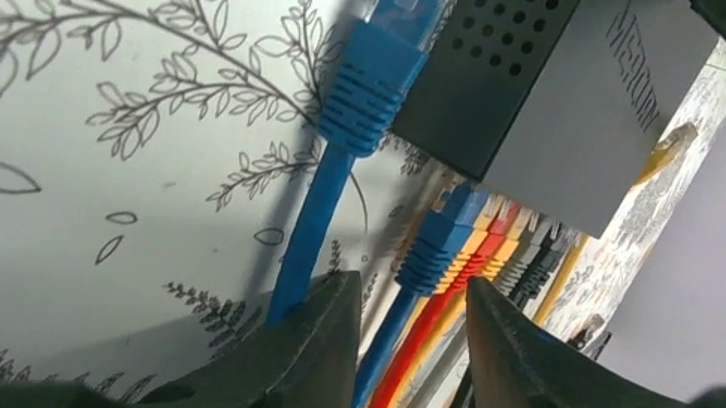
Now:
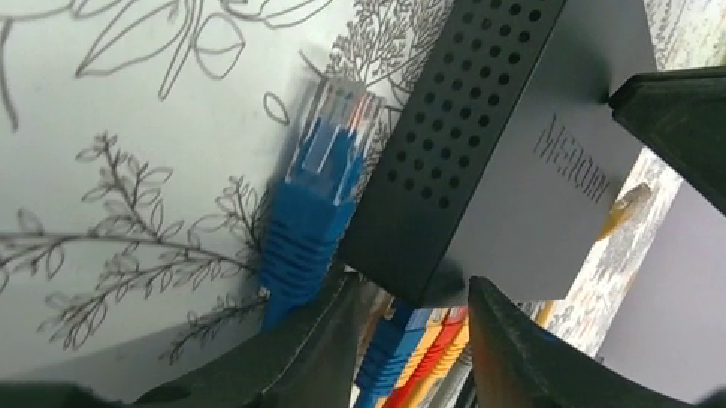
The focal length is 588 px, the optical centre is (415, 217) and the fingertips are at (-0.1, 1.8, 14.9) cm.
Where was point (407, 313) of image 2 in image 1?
[459, 201]
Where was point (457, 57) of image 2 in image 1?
out of view
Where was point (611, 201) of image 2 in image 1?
[655, 139]
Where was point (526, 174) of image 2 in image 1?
[593, 64]
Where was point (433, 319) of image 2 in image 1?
[485, 213]
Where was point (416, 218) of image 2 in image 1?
[480, 91]
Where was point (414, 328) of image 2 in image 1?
[464, 223]
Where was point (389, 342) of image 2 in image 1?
[437, 234]
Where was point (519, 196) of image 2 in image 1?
[582, 87]
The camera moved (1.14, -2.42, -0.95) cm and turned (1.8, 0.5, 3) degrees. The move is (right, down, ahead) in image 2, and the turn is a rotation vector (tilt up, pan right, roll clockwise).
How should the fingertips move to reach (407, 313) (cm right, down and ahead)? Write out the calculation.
Match in image 1: (459, 201)
Lens distortion: small
Without the rotation = (459, 201) rotated by (-1.8, -0.5, -3) degrees = (453, 217)
Shift in y = 217 - 313 = -96 px
Pixels from centre = 217 - 217 = 0 px
Depth = (focal length * move down - pixels from centre * move ahead) / shift = (588 * (-2.42) - 0 * (-0.95)) / (-96) = (-1422.96 - 0) / (-96) = -1422.96 / (-96) = 14.8 cm
Right of the camera = (x - centre x) * depth / focal length = (407 - 415) * 14.8 / 588 = -0.2 cm
Down from the camera = (y - centre y) * depth / focal length = (313 - 217) * 14.8 / 588 = 2.4 cm
From the fingertips = (right, down, depth) - fingertips = (-0.2, 2.4, 14.8) - (-0.1, 1.8, 14.9) = (-0.1, 0.6, -0.1) cm
Between the fingers? yes
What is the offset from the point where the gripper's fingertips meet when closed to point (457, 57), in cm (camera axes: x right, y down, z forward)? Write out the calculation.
Match in image 1: out of view, so can't triangulate
Depth by eye ~ 13.2 cm
Right of the camera = (x - centre x) * depth / focal length = (457 - 415) * 13.2 / 588 = 0.9 cm
Down from the camera = (y - centre y) * depth / focal length = (57 - 217) * 13.2 / 588 = -3.6 cm
From the fingertips = (right, down, depth) - fingertips = (0.9, -3.6, 13.2) - (-0.1, 1.8, 14.9) = (1.0, -5.4, -1.7) cm
Between the fingers? no
